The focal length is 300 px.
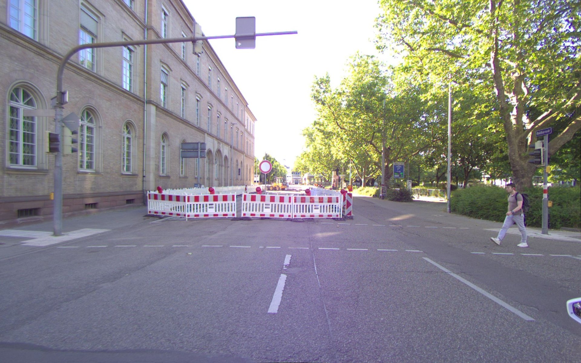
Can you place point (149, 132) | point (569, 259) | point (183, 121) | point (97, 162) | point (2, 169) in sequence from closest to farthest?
point (569, 259)
point (2, 169)
point (97, 162)
point (149, 132)
point (183, 121)

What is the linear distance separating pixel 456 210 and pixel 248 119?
43730 mm

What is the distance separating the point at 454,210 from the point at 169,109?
18.9m

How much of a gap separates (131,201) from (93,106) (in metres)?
5.18

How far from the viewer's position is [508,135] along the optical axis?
12719 mm

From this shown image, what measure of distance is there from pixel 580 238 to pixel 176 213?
14.3 meters

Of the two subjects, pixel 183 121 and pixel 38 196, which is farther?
pixel 183 121

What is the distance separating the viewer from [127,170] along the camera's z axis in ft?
53.5

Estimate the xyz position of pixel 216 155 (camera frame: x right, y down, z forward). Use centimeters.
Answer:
(-864, -302, 3364)

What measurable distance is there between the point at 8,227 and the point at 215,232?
629 centimetres

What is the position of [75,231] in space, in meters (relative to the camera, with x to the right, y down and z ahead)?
(-6.45, 1.37, 8.85)

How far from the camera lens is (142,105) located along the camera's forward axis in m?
17.4

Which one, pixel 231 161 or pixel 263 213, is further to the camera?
pixel 231 161

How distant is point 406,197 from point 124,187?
924 inches

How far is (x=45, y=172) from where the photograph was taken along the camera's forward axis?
10.8 meters

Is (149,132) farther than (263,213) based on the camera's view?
Yes

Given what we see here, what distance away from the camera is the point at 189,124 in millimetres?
24139

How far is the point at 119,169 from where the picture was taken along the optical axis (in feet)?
50.1

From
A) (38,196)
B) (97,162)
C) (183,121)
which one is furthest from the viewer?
(183,121)

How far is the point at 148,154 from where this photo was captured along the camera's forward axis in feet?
57.2

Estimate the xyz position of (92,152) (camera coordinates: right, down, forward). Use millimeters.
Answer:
(-9138, -1393, 13579)

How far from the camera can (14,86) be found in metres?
10.4

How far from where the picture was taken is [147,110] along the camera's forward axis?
17.4 metres
